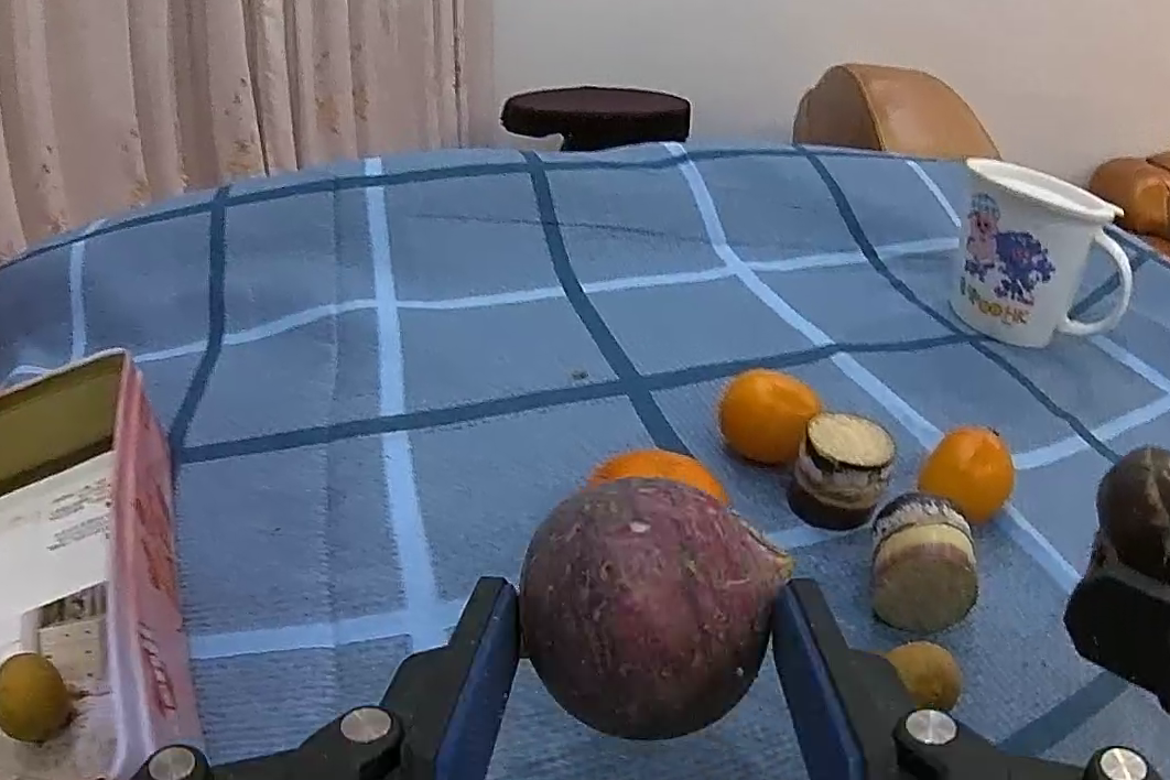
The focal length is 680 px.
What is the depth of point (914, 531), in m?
0.191
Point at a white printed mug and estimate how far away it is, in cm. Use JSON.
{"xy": [1035, 226], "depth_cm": 32.3}
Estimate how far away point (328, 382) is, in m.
0.291
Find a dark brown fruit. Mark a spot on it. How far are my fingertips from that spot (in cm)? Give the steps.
Where the fingertips would meet: at (639, 597), depth ≈ 13.1 cm
Dark brown fruit: at (649, 588), depth ≈ 10.6 cm
Ahead = object depth - fingertip depth = 10.6 - 13.1 = -2.5 cm
Right of the fingertips ≈ 0.2 cm
Down from the fingertips ≈ -0.8 cm
Distance = √(ahead² + right² + down²) = √((-2.5)² + 0.2² + (-0.8)²) = 2.6 cm
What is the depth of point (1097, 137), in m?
2.125
